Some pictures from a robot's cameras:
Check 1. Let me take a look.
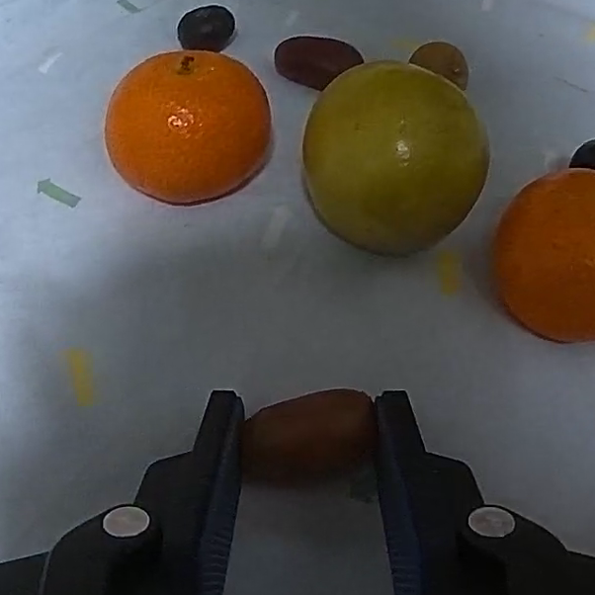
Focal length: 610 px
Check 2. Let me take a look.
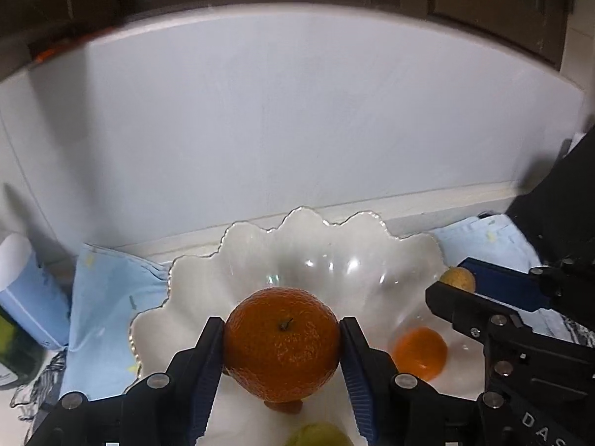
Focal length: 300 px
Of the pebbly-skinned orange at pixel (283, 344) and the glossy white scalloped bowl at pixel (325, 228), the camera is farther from the glossy white scalloped bowl.
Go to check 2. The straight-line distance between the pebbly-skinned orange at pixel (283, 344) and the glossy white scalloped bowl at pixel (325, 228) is 19.5 cm.
